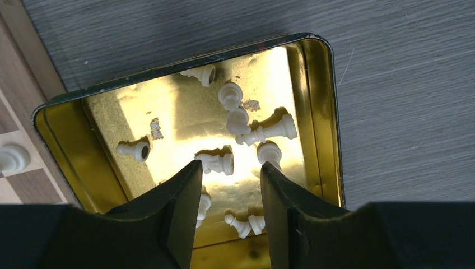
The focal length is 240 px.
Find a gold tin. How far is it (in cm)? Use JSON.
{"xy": [98, 117], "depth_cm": 18.5}
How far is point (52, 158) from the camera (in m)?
0.142
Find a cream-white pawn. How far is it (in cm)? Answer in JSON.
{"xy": [243, 226], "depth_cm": 22.2}
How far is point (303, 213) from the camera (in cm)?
6.6
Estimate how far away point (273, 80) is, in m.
0.180
